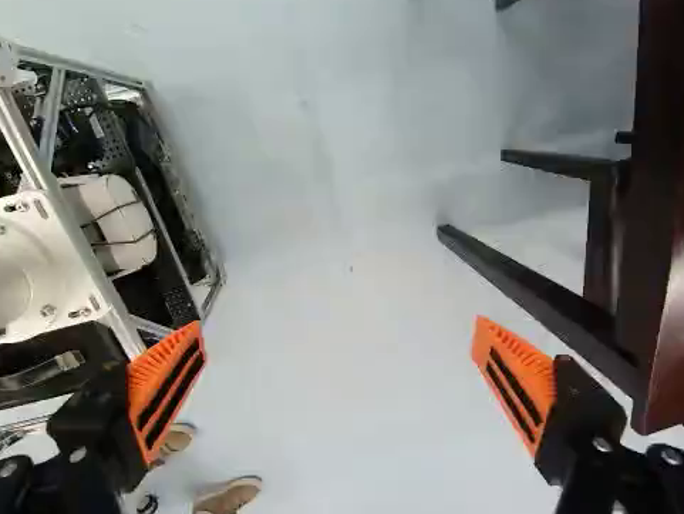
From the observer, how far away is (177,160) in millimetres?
932

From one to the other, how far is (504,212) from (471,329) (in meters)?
0.416

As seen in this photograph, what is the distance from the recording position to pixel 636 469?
0.103 metres

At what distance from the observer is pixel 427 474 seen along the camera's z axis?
140.5 cm

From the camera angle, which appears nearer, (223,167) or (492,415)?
(223,167)

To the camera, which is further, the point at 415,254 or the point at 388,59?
the point at 415,254

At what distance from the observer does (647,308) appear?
1.212ft

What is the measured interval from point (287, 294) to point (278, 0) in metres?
0.775

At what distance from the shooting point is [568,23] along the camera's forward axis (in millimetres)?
879

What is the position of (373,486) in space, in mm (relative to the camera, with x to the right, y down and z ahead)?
(130, 961, 1397)

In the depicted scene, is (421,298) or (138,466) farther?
(421,298)

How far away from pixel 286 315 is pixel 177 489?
885 mm

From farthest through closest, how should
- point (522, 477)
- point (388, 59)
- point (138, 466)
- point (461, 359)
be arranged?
point (522, 477) > point (461, 359) > point (388, 59) > point (138, 466)

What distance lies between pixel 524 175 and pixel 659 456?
1052mm

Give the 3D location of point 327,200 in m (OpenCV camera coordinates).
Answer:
(-0.042, -0.165, 0.994)

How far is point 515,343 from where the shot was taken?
0.152m

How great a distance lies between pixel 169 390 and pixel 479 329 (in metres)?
0.150

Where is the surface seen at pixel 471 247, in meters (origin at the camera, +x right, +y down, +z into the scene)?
(0.321, -0.025, 0.846)

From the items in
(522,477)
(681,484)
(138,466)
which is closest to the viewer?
(681,484)

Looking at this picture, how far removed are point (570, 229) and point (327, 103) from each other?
0.849 metres

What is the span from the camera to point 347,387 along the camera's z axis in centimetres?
122.1

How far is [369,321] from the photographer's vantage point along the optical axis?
3.739 ft

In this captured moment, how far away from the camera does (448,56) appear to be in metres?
0.887
